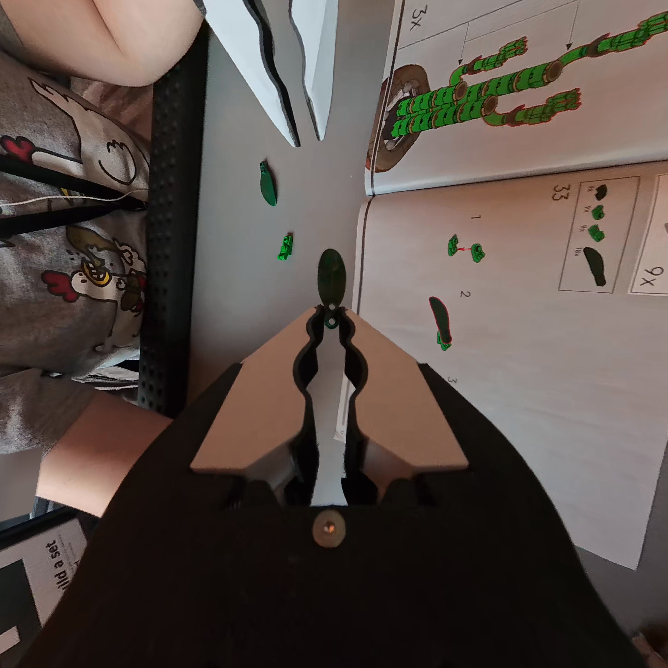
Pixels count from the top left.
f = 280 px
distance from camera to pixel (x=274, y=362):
9.7cm
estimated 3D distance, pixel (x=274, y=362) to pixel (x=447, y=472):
6.1cm
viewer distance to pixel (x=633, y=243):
12.9cm
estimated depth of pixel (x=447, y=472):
6.3cm
